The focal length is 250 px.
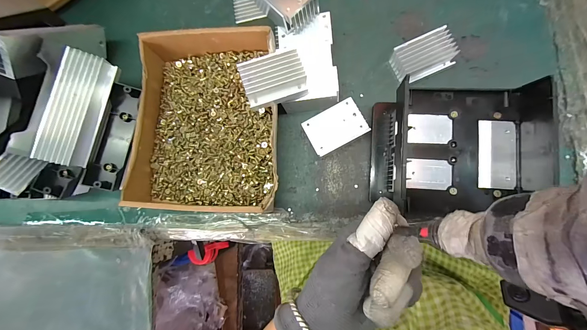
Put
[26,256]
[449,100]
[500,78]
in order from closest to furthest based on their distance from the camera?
[449,100]
[500,78]
[26,256]

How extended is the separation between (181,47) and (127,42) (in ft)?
0.343

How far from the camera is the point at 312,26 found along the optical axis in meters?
0.313

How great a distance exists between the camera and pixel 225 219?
1.079 ft

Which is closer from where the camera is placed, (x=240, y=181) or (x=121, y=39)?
(x=240, y=181)

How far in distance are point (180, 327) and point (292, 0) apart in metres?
0.779

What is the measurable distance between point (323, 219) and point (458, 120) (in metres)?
0.184

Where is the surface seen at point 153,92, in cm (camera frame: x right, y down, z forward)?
(-18.4, -9.4, 33.2)

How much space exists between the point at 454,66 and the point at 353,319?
12.27 inches

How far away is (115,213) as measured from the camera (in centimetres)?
34.5

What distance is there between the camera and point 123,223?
34.4 centimetres

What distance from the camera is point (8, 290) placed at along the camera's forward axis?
337 mm

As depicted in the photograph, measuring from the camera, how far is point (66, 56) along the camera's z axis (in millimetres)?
269

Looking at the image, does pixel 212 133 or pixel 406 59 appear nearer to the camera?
pixel 406 59

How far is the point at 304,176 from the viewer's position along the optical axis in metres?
0.323

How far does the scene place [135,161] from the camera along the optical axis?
0.306 m

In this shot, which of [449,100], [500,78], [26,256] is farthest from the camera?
[26,256]

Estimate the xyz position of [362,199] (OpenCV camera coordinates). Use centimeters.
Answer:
(8.5, 4.2, 31.0)

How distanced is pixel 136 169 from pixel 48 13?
8.63 inches

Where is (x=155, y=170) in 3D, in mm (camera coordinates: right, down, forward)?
(-183, 7, 336)

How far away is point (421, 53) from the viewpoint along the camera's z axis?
0.292 metres

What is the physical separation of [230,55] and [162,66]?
0.106 meters

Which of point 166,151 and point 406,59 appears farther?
point 166,151
